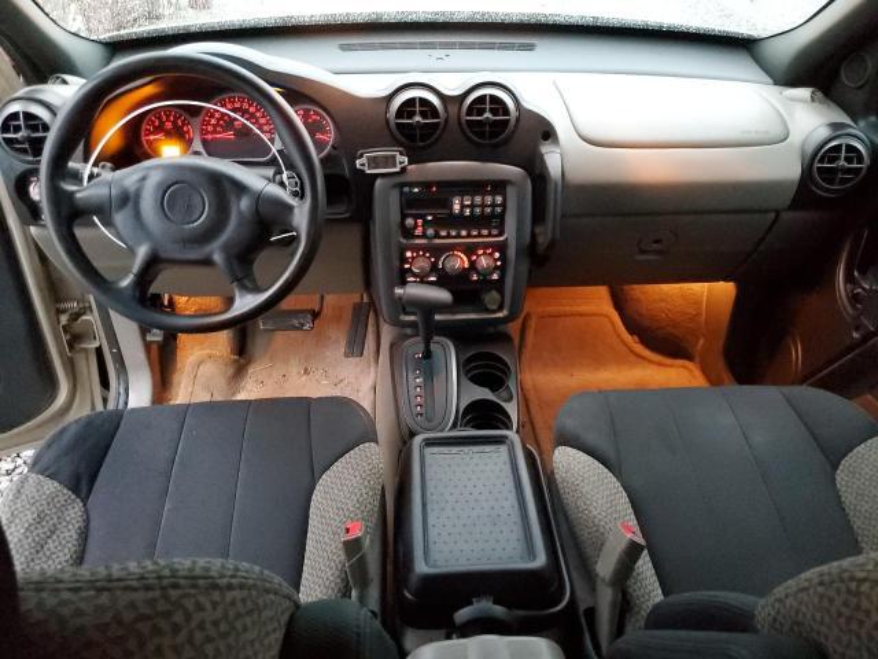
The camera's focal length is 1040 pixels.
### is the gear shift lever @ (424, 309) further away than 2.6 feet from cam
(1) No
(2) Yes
2

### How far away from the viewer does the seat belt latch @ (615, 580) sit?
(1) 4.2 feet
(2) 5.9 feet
1

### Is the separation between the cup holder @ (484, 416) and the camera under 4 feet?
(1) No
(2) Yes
1

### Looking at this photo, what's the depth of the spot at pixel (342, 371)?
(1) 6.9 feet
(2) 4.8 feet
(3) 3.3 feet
1

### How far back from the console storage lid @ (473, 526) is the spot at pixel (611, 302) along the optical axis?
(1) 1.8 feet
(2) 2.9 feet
2

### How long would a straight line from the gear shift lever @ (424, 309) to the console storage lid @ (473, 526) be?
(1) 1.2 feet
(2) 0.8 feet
1

